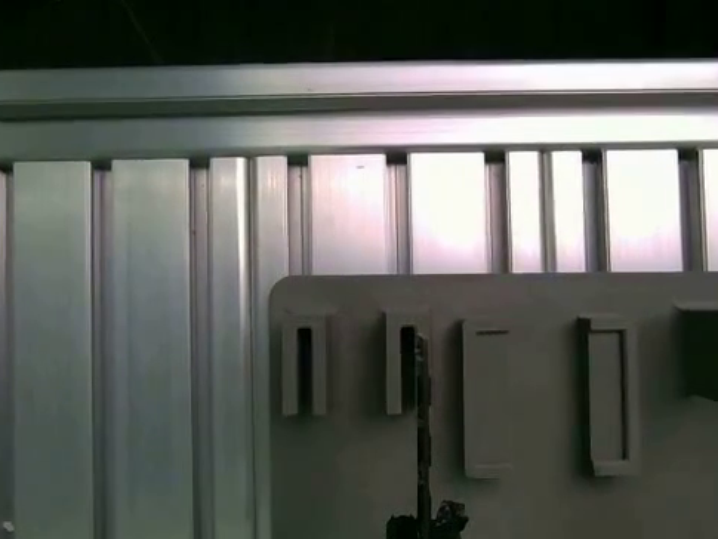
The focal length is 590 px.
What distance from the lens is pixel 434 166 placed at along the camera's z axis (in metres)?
0.235

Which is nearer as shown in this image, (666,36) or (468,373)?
(468,373)

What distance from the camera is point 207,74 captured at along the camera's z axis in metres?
0.240

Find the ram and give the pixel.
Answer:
(419,418)

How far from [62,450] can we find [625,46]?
1.094 meters

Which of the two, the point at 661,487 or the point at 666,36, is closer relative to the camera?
the point at 661,487

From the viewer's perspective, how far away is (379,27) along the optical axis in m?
1.035

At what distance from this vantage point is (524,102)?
0.237 meters

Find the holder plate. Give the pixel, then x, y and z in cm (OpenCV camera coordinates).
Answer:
[545, 521], at (7.2, 9.8, 22.0)

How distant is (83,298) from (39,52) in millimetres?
1021

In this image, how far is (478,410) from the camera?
0.214 m

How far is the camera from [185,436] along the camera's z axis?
23.1 cm

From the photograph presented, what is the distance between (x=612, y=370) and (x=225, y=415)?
0.150m

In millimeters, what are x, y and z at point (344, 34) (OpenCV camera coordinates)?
(-25, -409, 1035)

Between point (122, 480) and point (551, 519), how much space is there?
16.9 centimetres

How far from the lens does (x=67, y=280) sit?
23.6 cm

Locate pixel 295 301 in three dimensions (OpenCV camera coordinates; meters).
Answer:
(-0.024, 0.012, 0.228)

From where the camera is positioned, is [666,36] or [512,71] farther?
[666,36]

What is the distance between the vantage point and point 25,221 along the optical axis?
9.36 inches
